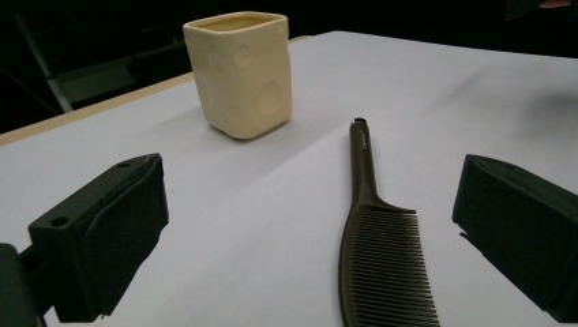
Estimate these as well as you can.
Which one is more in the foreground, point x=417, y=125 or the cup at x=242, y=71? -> The cup at x=242, y=71
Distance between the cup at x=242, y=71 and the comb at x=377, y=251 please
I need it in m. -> About 0.185 m
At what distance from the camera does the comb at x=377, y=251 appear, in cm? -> About 18.5 cm
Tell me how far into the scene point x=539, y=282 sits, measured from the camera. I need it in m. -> About 0.065 m
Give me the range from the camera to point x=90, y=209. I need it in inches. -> About 2.5 in
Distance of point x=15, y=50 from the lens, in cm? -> About 134.2 cm
